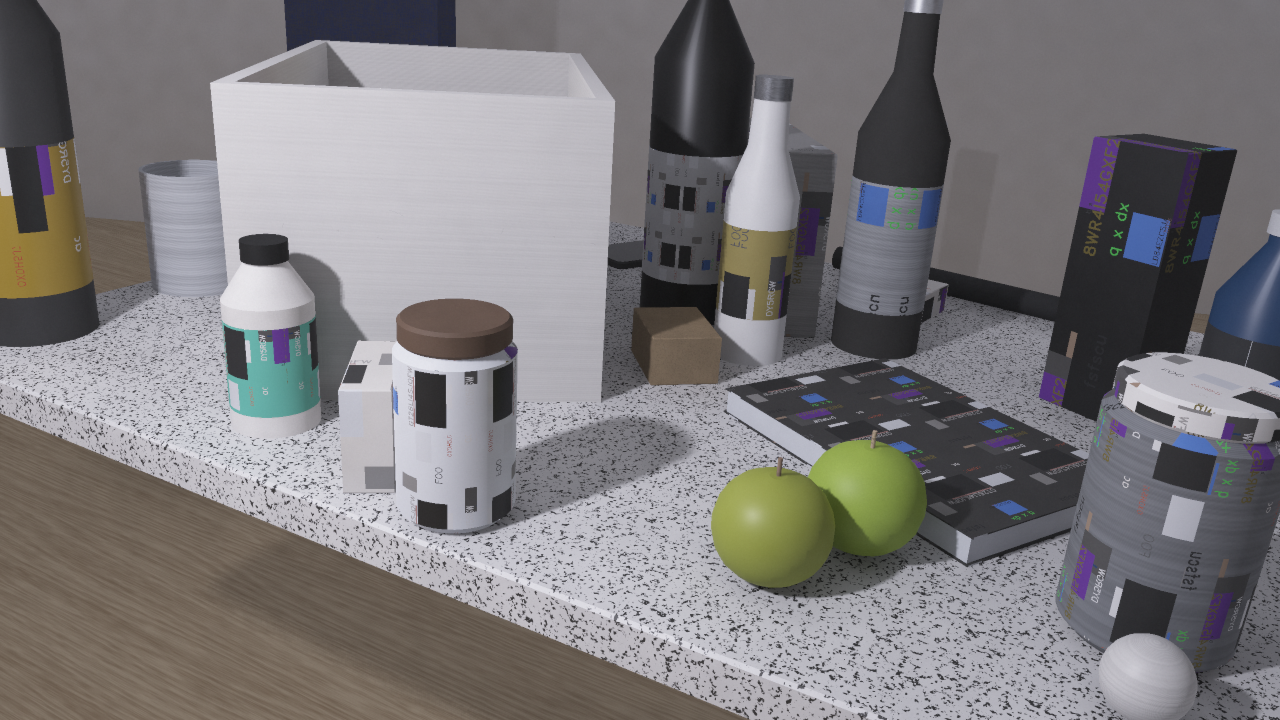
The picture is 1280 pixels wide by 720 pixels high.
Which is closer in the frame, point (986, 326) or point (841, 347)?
point (841, 347)

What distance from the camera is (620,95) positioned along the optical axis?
11.780 feet

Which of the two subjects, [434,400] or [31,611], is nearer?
[434,400]

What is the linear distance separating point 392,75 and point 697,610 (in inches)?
27.41

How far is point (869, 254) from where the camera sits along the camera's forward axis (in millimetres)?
865

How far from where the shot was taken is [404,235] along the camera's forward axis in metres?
0.71

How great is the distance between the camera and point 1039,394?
0.83 m

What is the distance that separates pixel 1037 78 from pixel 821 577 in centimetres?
328.2

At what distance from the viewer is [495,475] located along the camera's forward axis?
574 mm

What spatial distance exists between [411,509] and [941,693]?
294 mm

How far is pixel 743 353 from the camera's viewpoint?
855 mm

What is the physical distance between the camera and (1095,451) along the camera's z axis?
50.2cm

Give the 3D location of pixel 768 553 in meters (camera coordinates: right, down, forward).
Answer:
(0.065, 0.098, 0.518)

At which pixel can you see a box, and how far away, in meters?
(1133, 260), 0.743 meters

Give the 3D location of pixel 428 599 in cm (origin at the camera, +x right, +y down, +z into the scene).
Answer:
(-36.0, 40.7, 174.9)

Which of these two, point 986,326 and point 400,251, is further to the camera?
point 986,326

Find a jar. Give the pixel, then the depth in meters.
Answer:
[1175,506], 0.466 meters

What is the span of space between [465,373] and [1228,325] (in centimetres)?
47.4

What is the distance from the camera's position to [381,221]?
70.1 centimetres
